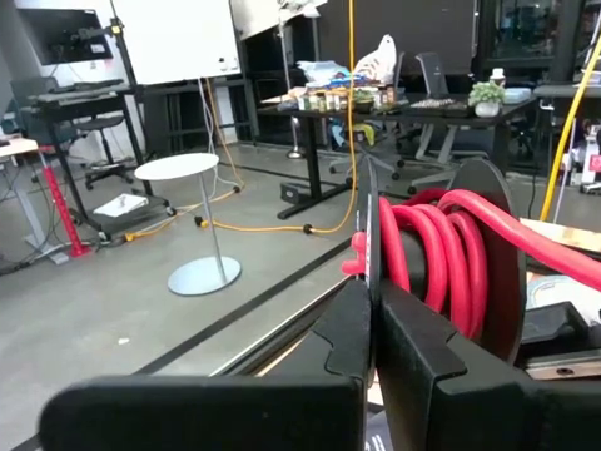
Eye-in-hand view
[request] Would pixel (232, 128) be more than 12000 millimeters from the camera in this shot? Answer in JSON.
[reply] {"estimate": false}
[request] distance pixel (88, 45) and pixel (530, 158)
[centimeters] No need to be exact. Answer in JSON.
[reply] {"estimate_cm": 336}
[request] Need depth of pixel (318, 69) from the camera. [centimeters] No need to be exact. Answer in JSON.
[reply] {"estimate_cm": 264}
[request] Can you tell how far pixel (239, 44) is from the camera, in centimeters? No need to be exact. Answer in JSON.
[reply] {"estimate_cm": 472}
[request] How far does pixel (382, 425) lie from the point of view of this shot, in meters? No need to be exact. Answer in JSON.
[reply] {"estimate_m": 0.36}
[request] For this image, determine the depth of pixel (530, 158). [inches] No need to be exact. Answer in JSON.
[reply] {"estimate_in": 121}
